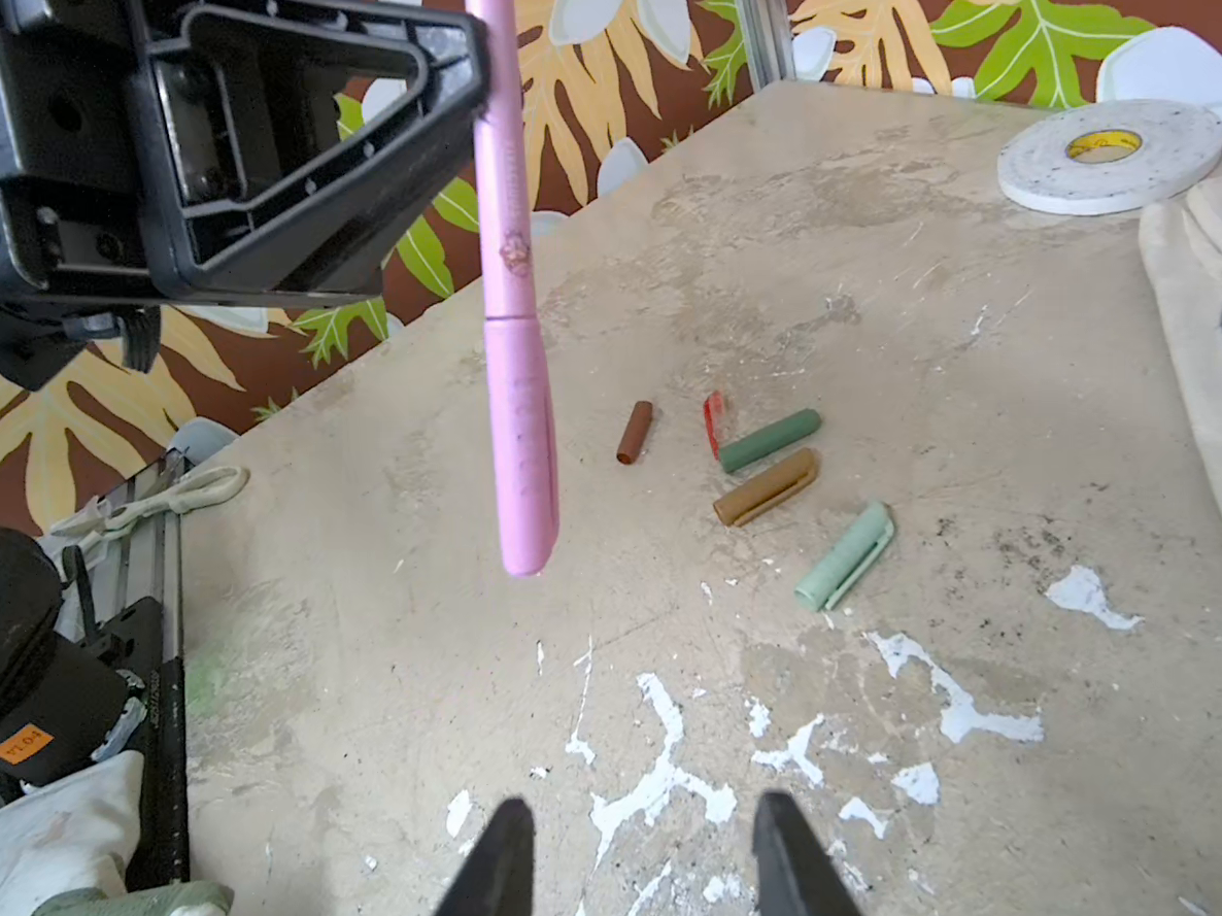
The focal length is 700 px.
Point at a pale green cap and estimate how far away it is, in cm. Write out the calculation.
Location: (847, 553)
Endpoints: (807, 606), (890, 512)
Size in the image = sqrt((890 - 807)^2 + (606 - 512)^2) = 125 px
Physical size ≈ 5.7 cm
Depth = focal length * physical size / size in the image = 700 * 5.7 / 125 = 31.9 cm
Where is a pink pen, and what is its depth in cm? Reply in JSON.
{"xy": [507, 177], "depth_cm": 15.4}
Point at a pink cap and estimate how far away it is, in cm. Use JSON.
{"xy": [522, 445], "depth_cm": 16.2}
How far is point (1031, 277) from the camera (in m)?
0.405
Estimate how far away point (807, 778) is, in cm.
26.3
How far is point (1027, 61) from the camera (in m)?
0.559
